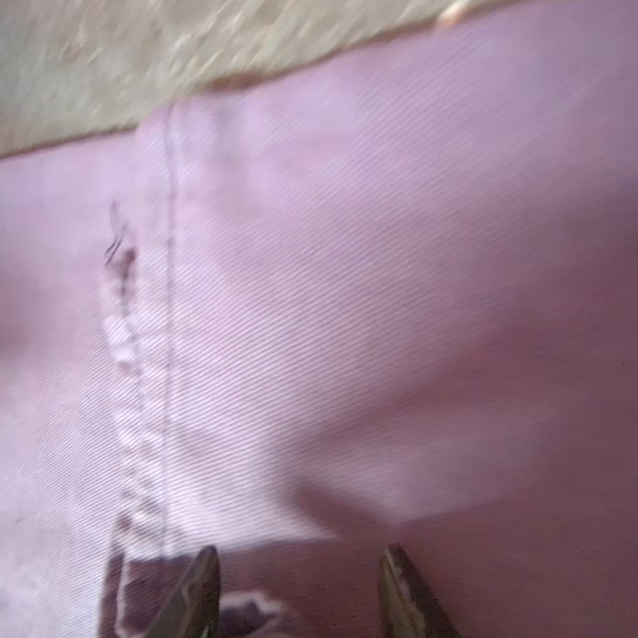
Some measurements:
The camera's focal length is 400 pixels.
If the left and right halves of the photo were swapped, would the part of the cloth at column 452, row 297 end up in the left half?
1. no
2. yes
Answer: 2. yes
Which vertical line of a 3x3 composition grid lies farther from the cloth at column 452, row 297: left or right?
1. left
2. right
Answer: 1. left
